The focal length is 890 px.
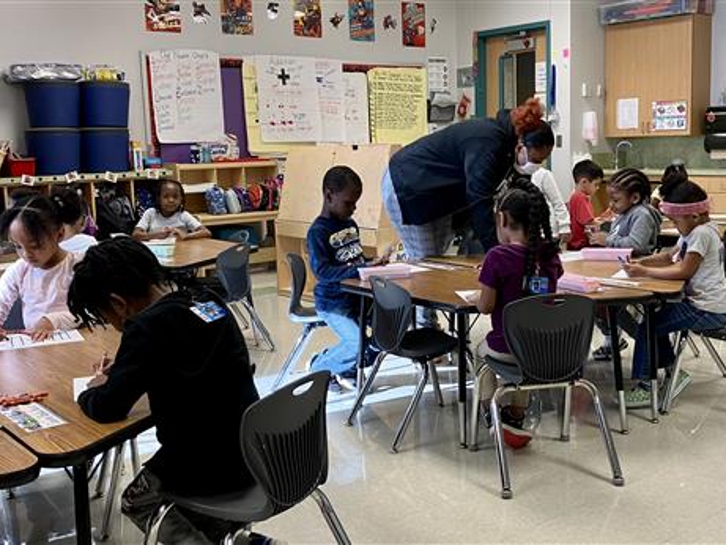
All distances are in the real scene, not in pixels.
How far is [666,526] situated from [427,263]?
1948 millimetres

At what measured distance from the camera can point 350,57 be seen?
9770mm

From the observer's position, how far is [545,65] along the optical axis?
32.4ft

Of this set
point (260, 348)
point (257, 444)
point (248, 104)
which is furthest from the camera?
point (248, 104)

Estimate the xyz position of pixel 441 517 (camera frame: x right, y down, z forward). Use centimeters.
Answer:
(28, 87, 315)

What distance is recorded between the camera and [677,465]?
139 inches

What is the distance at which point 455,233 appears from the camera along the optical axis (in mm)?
4894

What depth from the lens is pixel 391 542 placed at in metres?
2.98

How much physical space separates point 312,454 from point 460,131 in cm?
254

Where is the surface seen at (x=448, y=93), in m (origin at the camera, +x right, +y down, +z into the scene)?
(1.03, -2.16, 10.67)

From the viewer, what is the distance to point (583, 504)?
3.19 meters

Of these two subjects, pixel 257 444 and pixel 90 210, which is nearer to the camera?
pixel 257 444

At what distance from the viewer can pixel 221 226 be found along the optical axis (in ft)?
28.4

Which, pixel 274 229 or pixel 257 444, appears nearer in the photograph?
pixel 257 444

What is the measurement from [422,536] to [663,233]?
3509mm

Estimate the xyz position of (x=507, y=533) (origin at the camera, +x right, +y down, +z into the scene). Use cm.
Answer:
(49, 88, 300)

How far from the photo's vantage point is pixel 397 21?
33.2 feet

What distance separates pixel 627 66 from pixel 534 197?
6.83 m

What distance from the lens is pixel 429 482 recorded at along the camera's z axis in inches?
137

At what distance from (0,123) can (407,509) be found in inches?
236

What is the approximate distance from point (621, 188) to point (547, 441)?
1606 mm

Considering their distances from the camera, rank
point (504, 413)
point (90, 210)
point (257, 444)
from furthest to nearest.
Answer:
point (90, 210), point (504, 413), point (257, 444)

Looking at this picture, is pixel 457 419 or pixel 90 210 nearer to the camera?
pixel 457 419
